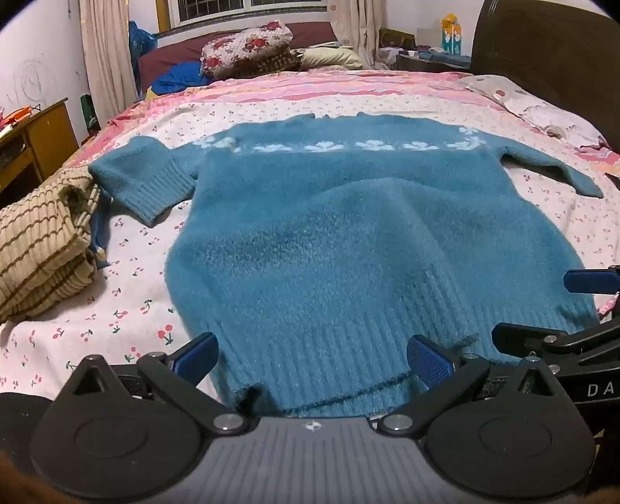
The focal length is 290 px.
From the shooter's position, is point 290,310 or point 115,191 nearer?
point 290,310

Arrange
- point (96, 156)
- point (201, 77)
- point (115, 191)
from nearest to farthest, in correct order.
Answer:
point (115, 191) → point (96, 156) → point (201, 77)

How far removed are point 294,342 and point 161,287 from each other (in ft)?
0.44

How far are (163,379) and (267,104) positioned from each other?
2.375 feet

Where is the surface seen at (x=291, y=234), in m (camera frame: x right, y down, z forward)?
(-0.017, -0.030, 0.239)

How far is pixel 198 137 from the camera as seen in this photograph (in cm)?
49.4

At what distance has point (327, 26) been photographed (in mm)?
1611

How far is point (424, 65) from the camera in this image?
4.379 feet

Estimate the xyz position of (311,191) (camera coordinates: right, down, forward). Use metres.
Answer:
(0.000, -0.083, 0.299)

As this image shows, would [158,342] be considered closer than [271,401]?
No

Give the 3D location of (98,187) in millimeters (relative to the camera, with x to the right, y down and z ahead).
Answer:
(-279, -108, 290)

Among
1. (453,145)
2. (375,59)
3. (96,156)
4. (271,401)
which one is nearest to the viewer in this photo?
(271,401)

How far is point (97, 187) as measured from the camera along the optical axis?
28.2cm

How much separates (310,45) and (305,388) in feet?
7.41

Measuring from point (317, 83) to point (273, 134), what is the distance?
59.2 centimetres

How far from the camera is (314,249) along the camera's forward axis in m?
0.23

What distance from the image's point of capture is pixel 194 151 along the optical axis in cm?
39.3

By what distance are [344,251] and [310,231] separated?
0.03 m

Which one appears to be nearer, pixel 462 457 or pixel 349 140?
pixel 462 457

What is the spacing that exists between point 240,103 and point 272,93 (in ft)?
0.53

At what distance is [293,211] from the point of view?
0.25 metres

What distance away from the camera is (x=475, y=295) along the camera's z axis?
0.644 ft

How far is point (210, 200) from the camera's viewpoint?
0.29 m
